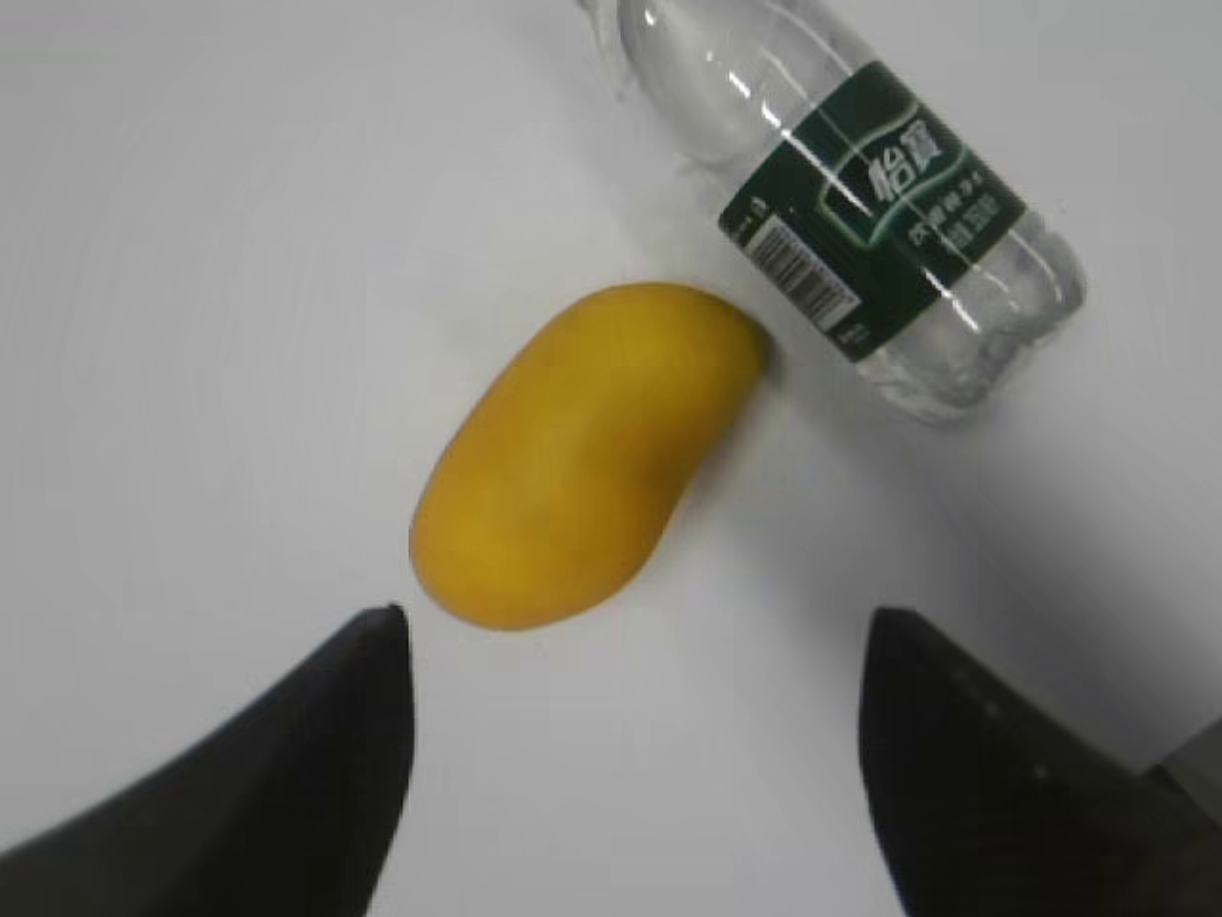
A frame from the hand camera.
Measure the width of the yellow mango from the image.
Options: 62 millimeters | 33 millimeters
62 millimeters
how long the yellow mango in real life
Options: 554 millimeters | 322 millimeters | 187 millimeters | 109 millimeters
109 millimeters
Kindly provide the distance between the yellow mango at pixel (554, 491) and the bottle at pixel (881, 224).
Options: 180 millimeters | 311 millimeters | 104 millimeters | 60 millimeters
104 millimeters
